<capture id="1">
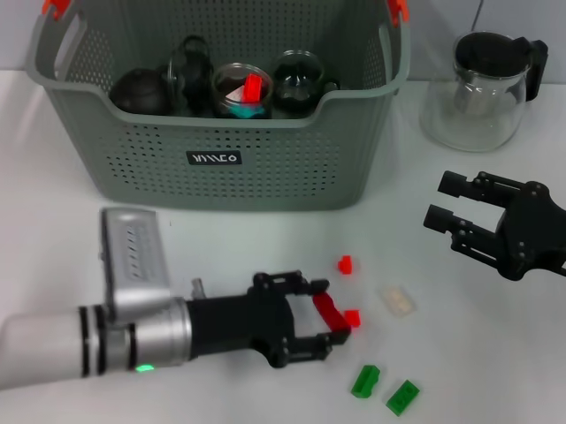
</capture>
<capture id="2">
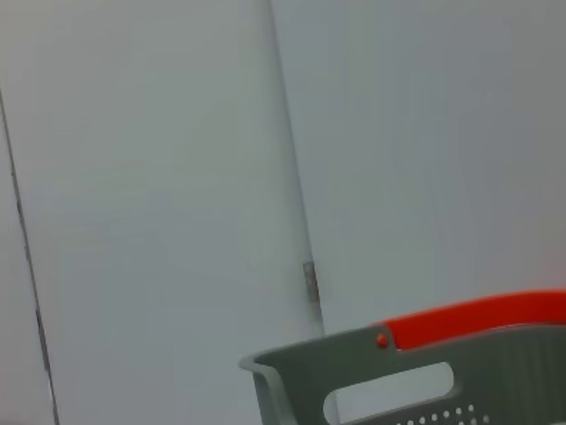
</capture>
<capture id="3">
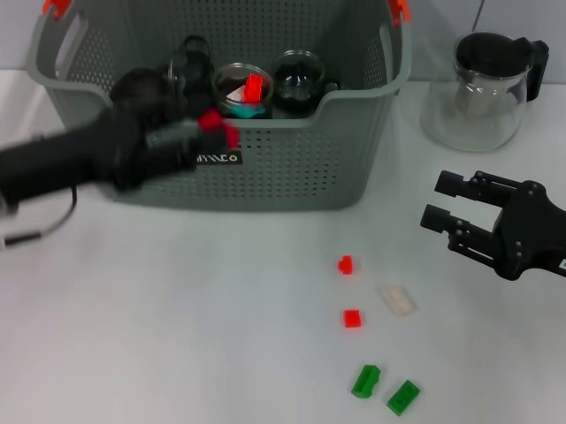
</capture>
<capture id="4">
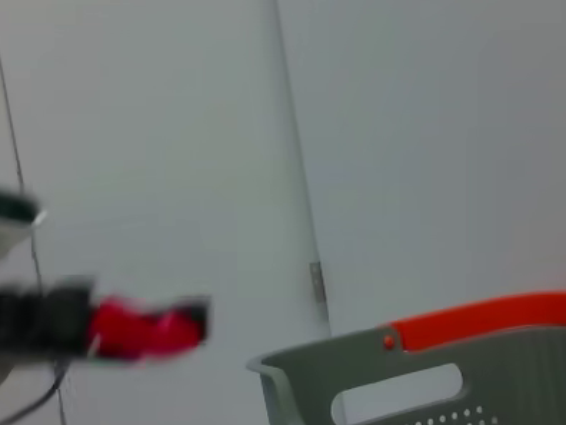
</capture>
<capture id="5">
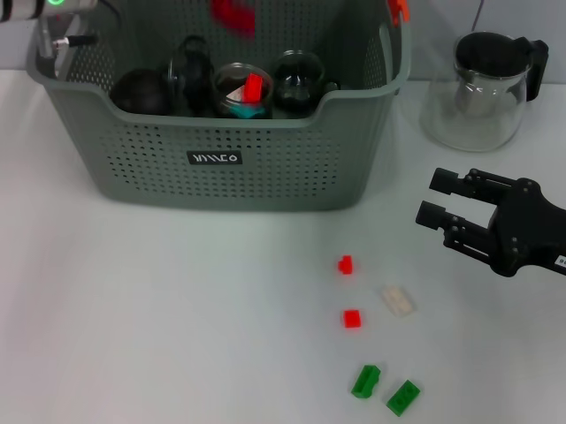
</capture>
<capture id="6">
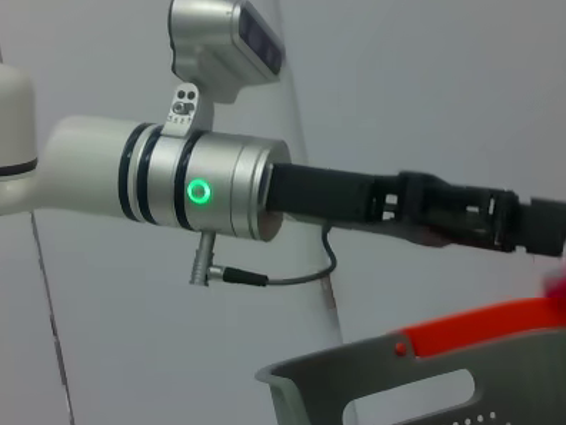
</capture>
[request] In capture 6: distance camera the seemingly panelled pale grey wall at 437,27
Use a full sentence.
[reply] Seen from the camera, the seemingly panelled pale grey wall at 437,27 lies at a depth of 75.3 cm.
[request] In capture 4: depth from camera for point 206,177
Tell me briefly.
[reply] From the lens, point 206,177 is about 94.1 cm away.
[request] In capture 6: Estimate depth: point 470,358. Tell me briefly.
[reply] Looking through the camera, point 470,358 is about 63.3 cm away.
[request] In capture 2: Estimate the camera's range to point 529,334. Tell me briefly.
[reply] The distance between the lens and point 529,334 is 64.9 cm.
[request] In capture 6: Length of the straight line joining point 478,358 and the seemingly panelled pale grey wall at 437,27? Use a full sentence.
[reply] As the crow flies, point 478,358 to the seemingly panelled pale grey wall at 437,27 is 28.9 cm.
